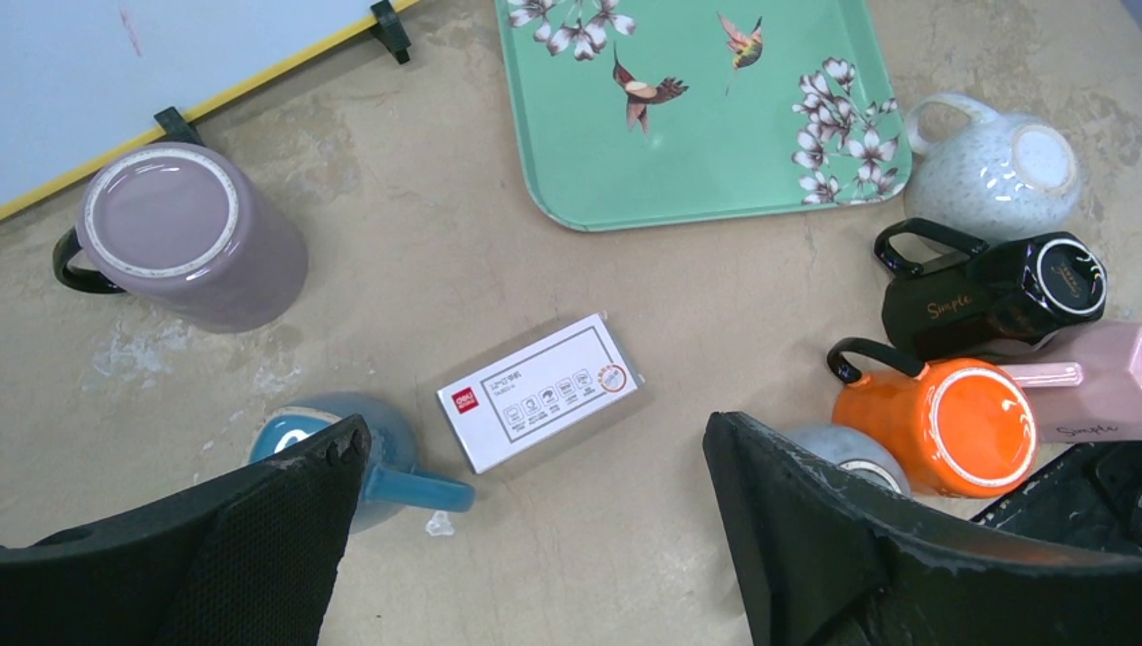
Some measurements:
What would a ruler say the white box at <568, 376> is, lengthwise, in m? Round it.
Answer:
About 0.11 m.
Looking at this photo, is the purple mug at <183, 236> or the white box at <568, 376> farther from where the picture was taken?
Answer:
The white box.
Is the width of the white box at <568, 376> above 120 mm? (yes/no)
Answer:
No.
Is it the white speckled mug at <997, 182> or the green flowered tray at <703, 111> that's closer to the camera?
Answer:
The white speckled mug.
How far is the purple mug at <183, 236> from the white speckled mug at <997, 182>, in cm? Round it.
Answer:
About 49 cm.
